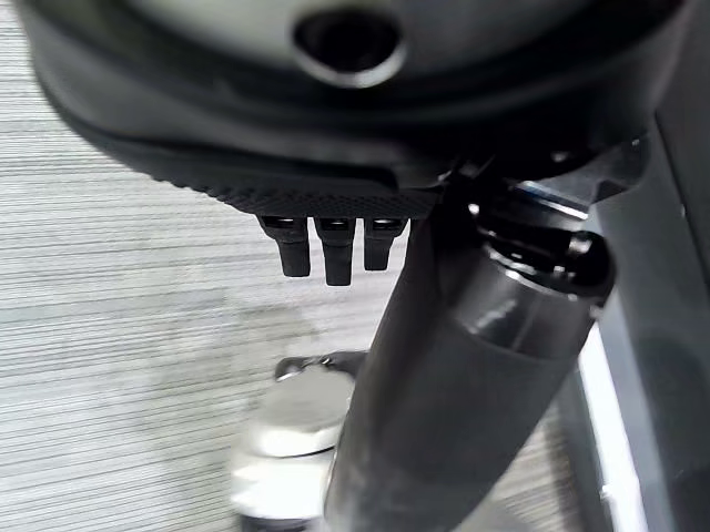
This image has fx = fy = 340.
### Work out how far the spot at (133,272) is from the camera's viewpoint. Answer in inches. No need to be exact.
21 inches.

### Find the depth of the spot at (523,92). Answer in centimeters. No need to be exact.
Roughly 4 centimeters from the viewpoint.

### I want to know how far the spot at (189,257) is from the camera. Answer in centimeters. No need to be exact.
Close to 57 centimeters.

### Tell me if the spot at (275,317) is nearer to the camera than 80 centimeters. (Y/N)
Y.

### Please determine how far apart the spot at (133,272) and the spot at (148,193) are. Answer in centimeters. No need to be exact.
Close to 14 centimeters.

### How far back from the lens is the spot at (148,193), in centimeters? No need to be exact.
Around 57 centimeters.

